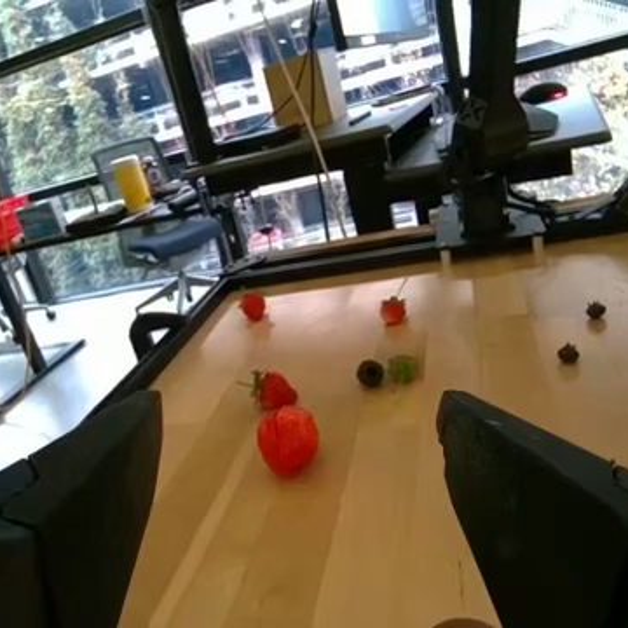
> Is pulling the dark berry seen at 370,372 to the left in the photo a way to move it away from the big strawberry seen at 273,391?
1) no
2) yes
1
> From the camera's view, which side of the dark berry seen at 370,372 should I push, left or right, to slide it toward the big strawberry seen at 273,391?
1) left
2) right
2
